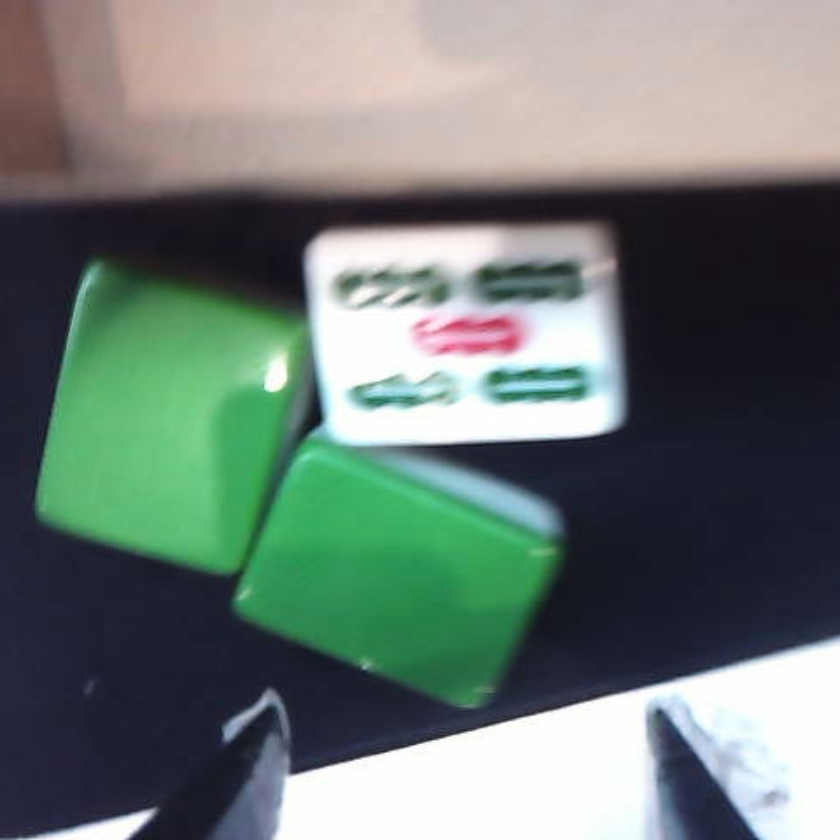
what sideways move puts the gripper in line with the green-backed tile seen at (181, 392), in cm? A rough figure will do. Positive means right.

-4

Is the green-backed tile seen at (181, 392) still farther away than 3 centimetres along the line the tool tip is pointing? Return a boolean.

true

